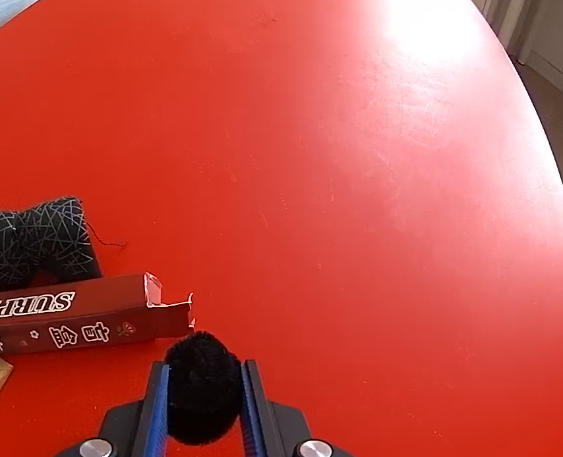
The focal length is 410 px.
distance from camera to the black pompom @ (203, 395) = 0.099 m
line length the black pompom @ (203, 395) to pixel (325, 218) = 0.114 m
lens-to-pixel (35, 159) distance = 0.202 m
